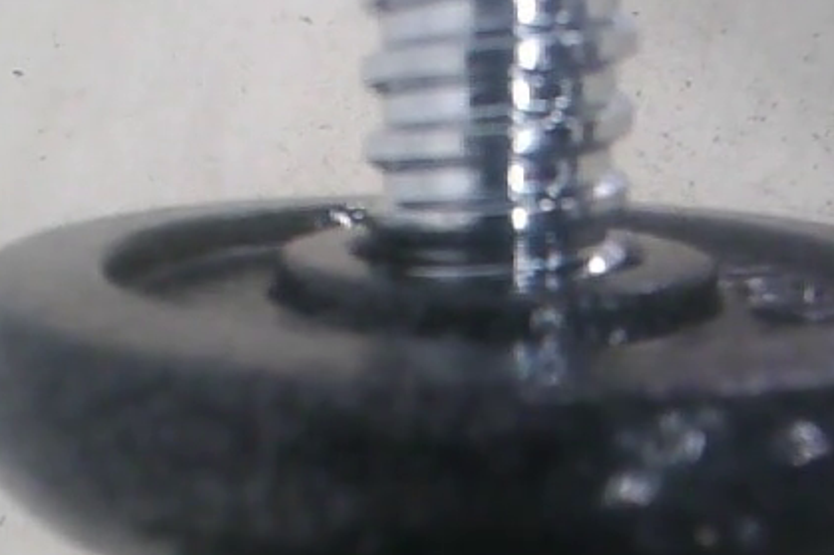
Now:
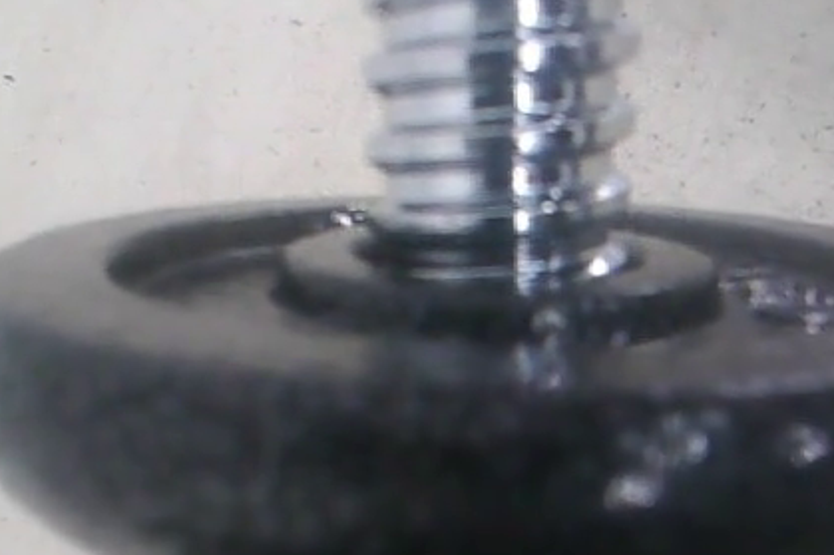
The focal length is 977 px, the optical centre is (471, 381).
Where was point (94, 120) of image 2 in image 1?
[103, 116]
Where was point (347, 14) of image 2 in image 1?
[353, 12]
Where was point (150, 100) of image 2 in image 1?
[159, 97]
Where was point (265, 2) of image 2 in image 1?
[275, 0]
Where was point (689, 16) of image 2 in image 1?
[701, 15]
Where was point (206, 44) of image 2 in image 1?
[215, 41]
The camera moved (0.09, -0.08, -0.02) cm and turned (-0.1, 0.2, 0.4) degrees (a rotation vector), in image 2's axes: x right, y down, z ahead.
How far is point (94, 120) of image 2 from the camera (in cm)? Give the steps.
Match in image 1: (103, 116)
Lens distortion: small
Corrected for the turn = (103, 116) rotated by (0.1, -0.2, -0.4) degrees = (97, 116)
Shift in y = 116 - 120 = -4 px, too small to triangulate
Depth by eye ~ 28.6 cm
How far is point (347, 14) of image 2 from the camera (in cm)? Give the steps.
Match in image 1: (353, 12)
Lens distortion: small
Corrected for the turn = (353, 12) rotated by (0.1, -0.2, -0.4) degrees = (347, 11)
Shift in y = 11 - 14 = -3 px, too small to triangulate
Depth by eye ~ 24.8 cm
